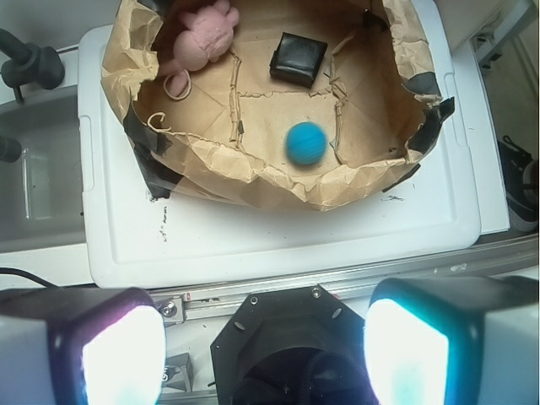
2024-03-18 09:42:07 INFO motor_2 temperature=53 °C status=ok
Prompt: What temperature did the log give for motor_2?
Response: 53 °C

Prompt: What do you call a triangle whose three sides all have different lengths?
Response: It is called a scalene triangle.

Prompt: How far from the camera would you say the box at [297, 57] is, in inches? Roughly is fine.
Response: 11 inches.

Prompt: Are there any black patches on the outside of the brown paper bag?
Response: Yes, there are black patches on the outside of the bag.

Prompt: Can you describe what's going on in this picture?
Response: A camera looks down on a crumpled brown paper bag holding a pink toy-like object, a small black item and a blue ball. The bag sits on a white plastic surface, with a metal rail running below it. Parts of a gripper with brightly glowing pads show at the bottom.

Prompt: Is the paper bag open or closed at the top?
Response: The paper bag is wide open at the top.

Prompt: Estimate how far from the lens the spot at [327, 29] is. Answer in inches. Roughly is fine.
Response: 12 inches.

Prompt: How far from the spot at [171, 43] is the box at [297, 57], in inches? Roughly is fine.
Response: 5 inches.

